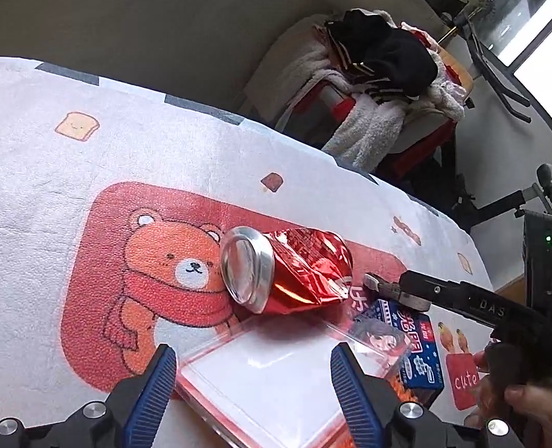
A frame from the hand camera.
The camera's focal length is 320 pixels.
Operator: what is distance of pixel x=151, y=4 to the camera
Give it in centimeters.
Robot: approx. 72.2 cm
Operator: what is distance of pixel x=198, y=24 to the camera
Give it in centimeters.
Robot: approx. 86.4 cm
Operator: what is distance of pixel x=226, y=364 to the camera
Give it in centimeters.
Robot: approx. 18.0 cm
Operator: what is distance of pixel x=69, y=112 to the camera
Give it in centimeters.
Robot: approx. 26.8 cm
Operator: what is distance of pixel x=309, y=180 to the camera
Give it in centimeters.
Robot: approx. 40.5 cm
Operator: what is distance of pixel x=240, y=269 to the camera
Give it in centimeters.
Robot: approx. 21.9 cm
